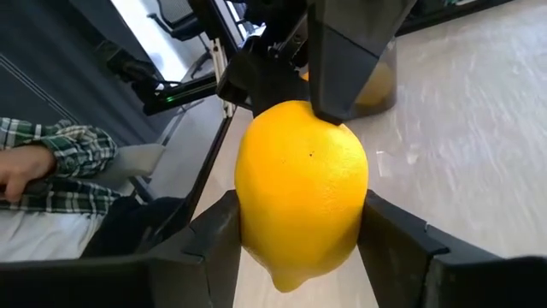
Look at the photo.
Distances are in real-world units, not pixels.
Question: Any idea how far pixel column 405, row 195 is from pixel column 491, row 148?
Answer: Roughly 9.2cm

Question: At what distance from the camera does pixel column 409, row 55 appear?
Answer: Roughly 41.9cm

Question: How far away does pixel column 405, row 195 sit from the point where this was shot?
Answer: Roughly 25.9cm

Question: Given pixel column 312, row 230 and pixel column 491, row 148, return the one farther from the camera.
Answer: Pixel column 491, row 148

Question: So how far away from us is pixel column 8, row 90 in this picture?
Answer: Roughly 122.0cm

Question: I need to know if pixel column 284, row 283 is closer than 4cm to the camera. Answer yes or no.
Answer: No

